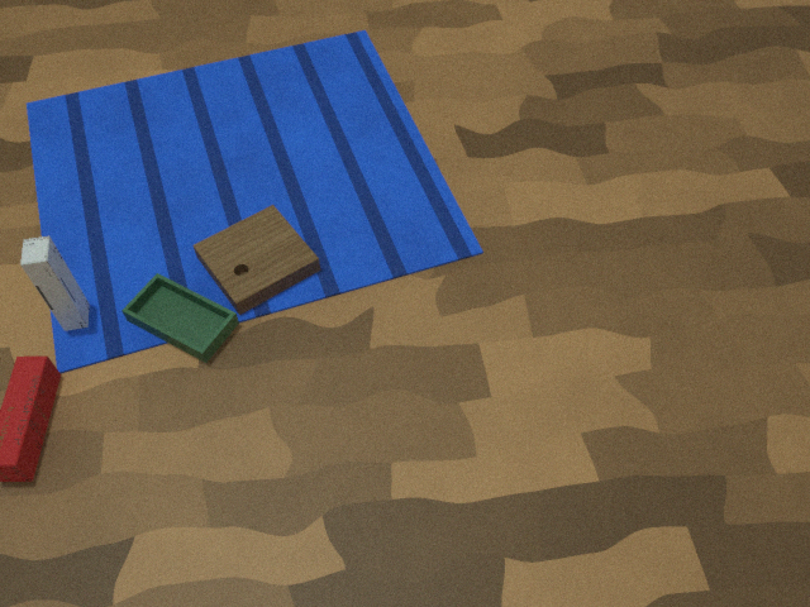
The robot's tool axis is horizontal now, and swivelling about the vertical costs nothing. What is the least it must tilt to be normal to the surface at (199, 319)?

About 90 degrees

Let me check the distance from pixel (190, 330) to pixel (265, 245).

About 8.5 cm

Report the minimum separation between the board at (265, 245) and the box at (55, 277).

About 8.5 cm

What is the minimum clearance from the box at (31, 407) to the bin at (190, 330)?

About 5.8 cm

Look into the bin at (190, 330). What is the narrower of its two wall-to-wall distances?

About 3.3 cm

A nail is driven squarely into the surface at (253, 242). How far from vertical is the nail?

About 0 degrees

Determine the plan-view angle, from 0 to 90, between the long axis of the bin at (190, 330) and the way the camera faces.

About 61 degrees

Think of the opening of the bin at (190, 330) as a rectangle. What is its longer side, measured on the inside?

About 6.7 cm

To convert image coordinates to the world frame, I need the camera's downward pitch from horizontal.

About 55 degrees

